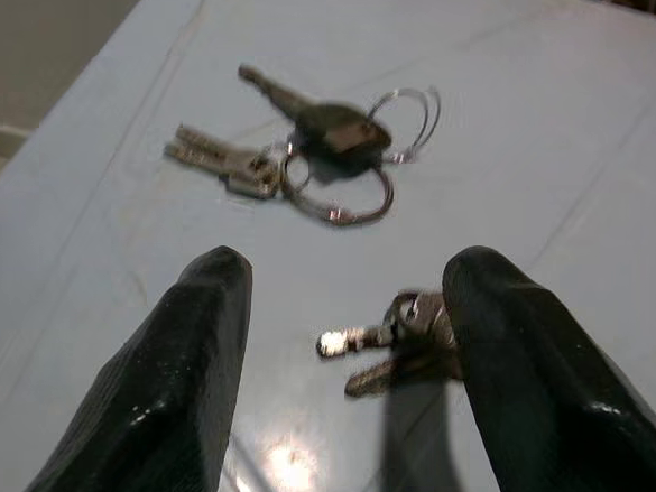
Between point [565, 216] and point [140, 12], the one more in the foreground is point [565, 216].
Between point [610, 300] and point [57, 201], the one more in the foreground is point [57, 201].
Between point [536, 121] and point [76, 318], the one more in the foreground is point [76, 318].
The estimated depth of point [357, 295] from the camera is 13 cm.
